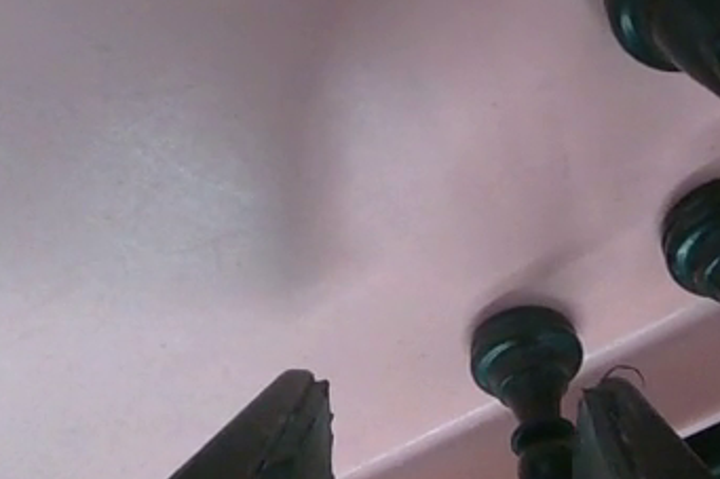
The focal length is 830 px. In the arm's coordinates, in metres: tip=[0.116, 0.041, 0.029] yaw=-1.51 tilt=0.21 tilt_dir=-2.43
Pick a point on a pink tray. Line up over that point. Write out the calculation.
Pink tray: pixel (96, 47)
Where the gripper would land: (446, 296)
Error right in the image ≈ -0.036 m
Error up in the image ≈ 0.041 m
Image right, in the arm's axes = (cos(yaw), sin(yaw)) = (cos(-1.51), sin(-1.51)) = (0.061, -0.998)
Image up, in the arm's axes = (-sin(yaw), cos(yaw)) = (0.998, 0.061)
Move = error right × image right + error up × image up = -0.036 × (0.061, -0.998) + 0.041 × (0.998, 0.061) = (0.039, 0.038) m
Goal = tip + move = (0.116, 0.041) + (0.039, 0.038) = (0.155, 0.079) m
Distance to move = √(0.039² + 0.038²) = 0.054 m
Already lined up (within 0.02 m)? 0.054 ≥ 0.02, so no
